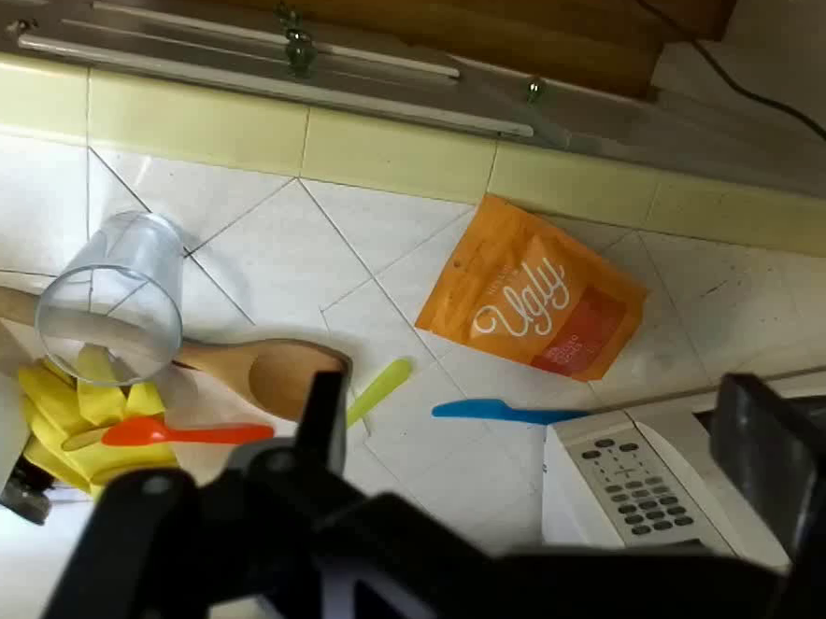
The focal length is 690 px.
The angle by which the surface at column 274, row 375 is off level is 27 deg.
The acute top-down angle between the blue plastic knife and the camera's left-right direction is 11 deg.
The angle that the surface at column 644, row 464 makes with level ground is 90 deg.
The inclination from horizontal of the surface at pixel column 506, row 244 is 4 deg.
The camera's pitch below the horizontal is 60 deg.
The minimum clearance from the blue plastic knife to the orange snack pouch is 0.063 m.
